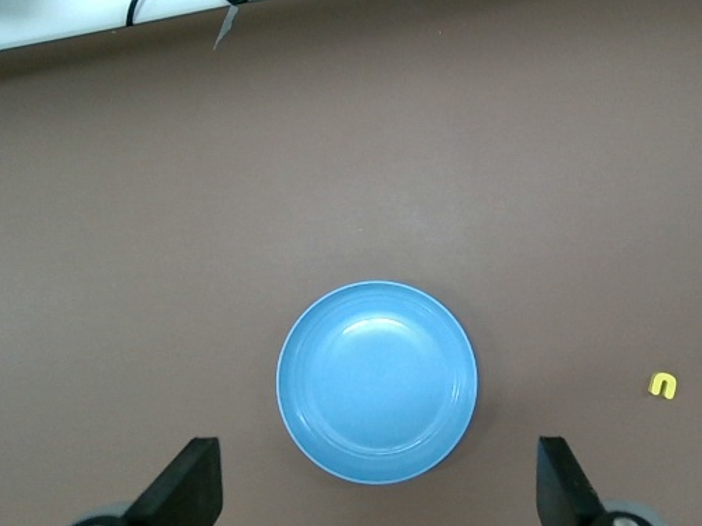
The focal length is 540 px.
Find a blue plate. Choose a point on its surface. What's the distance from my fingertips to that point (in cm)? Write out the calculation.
Where the fingertips would meet: at (381, 448), depth ≈ 16.4 cm
Blue plate: at (377, 374), depth ≈ 54.2 cm
Forward = object depth - fingertip depth = 54.2 - 16.4 = 37.8 cm
Right of the fingertips ≈ -2.7 cm
Down from the fingertips ≈ 6.8 cm
Total distance = sqrt(forward^2 + right^2 + down^2) = sqrt(37.8^2 + (-2.7)^2 + 6.8^2) = 38.5 cm
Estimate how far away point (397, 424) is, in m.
0.536
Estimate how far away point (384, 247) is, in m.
0.560
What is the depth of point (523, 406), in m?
0.543
